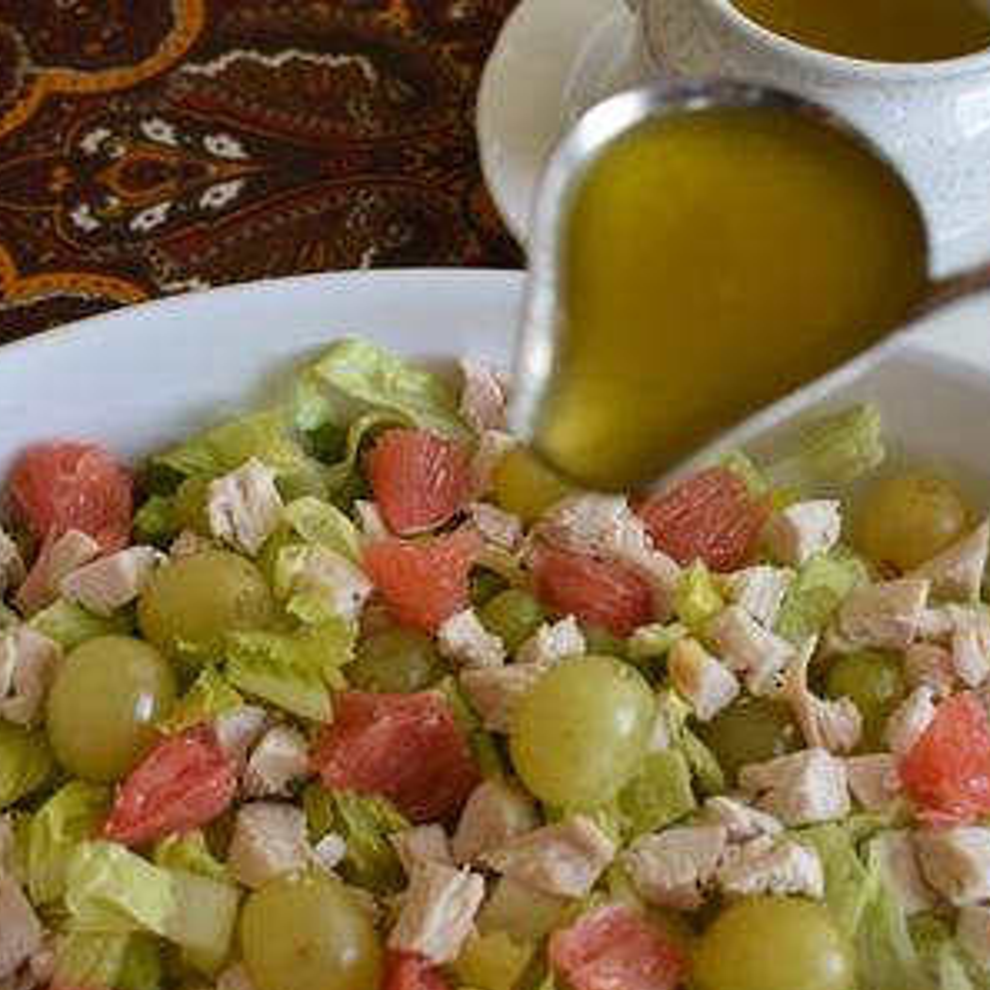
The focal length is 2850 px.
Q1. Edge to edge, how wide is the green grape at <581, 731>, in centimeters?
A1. 1.9cm.

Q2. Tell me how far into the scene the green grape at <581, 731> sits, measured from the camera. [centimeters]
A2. 40.6cm.

